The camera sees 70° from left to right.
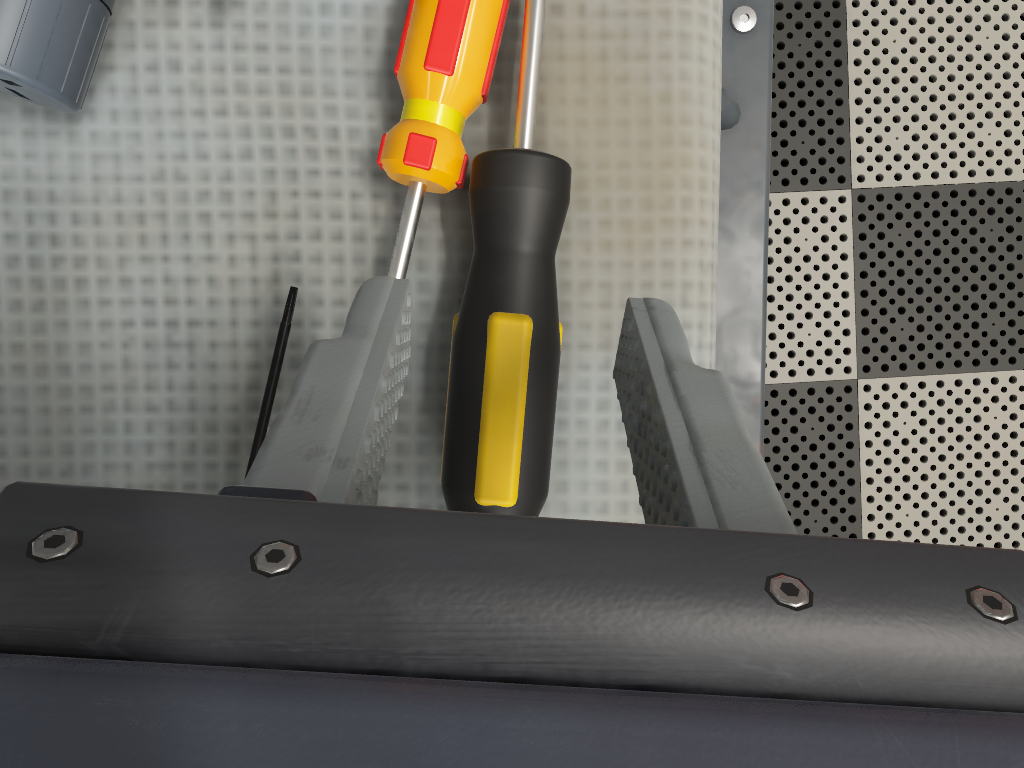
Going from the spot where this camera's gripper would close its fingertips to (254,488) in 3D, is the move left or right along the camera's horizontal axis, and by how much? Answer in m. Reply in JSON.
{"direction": "left", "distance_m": 0.033}

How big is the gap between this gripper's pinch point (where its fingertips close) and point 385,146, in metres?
0.08

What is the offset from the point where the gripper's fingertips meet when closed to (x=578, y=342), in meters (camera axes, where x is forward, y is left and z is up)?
(0.068, -0.020, 0.000)

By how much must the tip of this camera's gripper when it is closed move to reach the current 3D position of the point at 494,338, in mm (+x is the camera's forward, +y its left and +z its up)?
(35, 6, 0)

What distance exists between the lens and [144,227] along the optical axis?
0.22 metres

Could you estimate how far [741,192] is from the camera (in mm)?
461

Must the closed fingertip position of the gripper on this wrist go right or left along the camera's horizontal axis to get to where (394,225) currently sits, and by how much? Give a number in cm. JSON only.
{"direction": "left", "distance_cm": 3.7}

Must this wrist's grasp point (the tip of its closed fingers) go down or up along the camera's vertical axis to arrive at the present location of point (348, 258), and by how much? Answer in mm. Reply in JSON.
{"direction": "up", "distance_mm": 26}

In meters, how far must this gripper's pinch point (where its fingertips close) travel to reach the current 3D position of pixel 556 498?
0.09

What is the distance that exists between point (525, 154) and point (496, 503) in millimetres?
95

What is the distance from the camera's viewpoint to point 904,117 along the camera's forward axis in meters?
0.57

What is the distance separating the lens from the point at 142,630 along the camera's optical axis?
62 mm

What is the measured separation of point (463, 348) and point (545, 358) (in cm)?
2.3

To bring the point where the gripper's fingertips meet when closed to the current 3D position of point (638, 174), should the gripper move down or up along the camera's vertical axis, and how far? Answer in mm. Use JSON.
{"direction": "up", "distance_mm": 53}

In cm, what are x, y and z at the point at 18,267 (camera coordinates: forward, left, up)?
(22.3, 15.1, 3.6)

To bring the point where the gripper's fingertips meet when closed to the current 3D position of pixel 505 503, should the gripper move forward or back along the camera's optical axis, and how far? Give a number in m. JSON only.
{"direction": "forward", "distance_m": 0.037}

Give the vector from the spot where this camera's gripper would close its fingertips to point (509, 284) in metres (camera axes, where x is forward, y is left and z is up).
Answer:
(0.037, 0.002, 0.015)

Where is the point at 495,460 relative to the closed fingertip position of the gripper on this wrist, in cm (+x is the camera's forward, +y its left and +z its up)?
(3.6, 0.5, -3.4)

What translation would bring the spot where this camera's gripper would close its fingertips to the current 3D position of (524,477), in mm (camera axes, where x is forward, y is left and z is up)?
(39, -3, -39)
